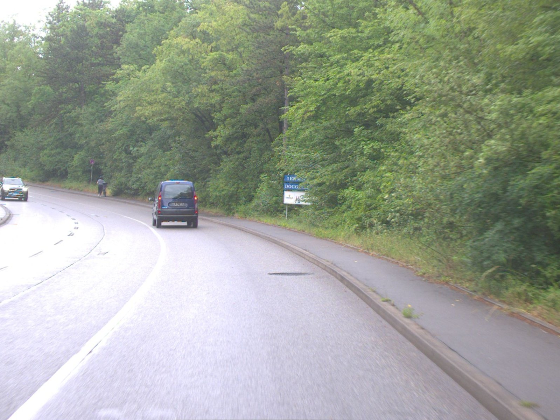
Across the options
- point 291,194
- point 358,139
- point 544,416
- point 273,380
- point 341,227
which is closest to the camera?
point 544,416

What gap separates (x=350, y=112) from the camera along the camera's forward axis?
36.7m

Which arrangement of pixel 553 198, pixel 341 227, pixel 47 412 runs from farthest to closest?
pixel 341 227 > pixel 553 198 > pixel 47 412

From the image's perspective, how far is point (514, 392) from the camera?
8525 millimetres

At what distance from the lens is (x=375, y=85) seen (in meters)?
36.1

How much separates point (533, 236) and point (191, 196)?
31.1m

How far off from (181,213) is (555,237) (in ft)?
102

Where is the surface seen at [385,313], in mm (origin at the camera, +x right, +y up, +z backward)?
(1311, -1271, -14950)

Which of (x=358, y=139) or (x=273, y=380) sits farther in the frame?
(x=358, y=139)

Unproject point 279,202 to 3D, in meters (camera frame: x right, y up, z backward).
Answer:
(-0.03, 0.30, -52.17)

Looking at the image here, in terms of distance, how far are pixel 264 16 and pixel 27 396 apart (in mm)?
51702

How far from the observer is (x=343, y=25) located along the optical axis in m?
40.5

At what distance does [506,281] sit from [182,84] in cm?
4879

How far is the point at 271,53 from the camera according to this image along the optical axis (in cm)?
5110

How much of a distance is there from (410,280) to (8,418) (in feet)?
38.3

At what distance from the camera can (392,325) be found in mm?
13706

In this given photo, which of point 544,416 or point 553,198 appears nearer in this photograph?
point 544,416

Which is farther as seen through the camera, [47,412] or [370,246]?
[370,246]

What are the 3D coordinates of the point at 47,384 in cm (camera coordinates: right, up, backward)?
(-184, -137, -947)

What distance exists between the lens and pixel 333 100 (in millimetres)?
36869

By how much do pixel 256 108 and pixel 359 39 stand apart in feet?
60.9

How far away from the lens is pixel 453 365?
10.1 metres

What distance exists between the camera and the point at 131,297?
1707 centimetres
